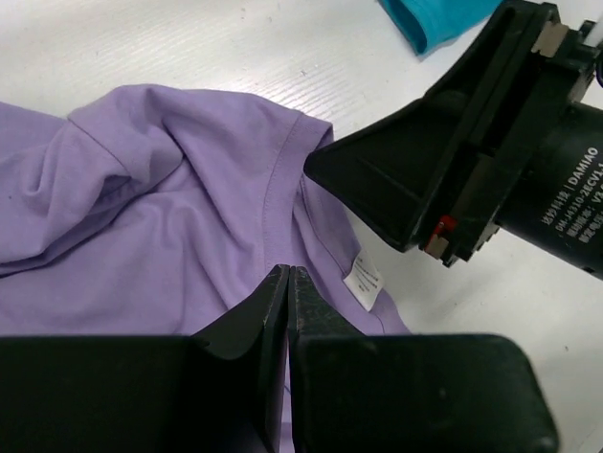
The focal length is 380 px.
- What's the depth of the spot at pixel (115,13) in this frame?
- Roughly 23.5 centimetres.
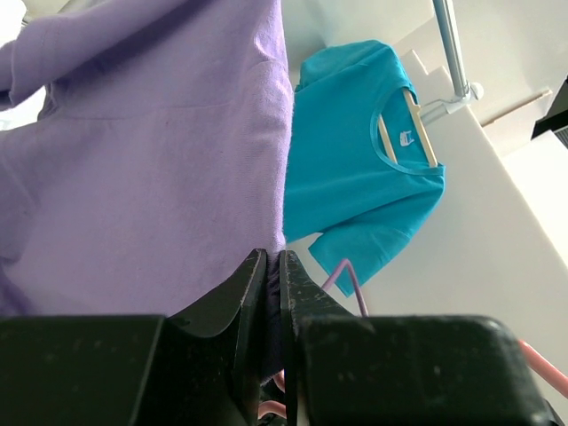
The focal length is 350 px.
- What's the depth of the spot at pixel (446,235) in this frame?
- Roughly 72.3 centimetres.
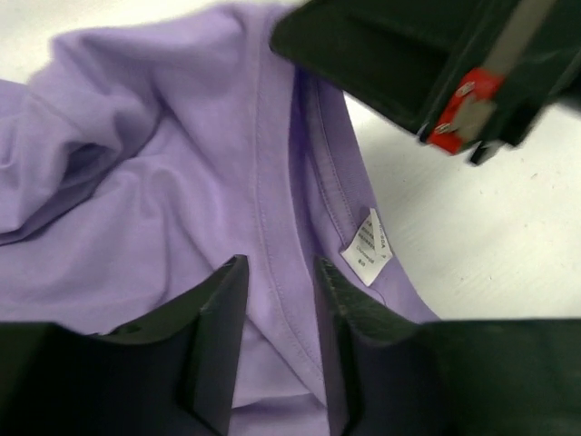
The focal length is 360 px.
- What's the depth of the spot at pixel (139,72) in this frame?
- Roughly 17.7 centimetres.
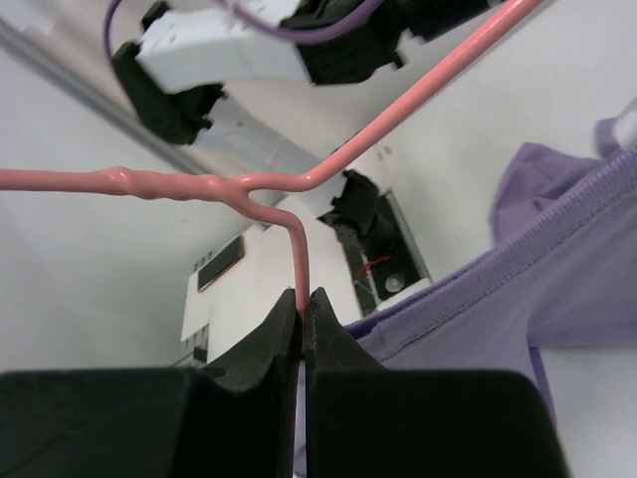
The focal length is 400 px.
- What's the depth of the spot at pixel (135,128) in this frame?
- Roughly 72.8 centimetres.
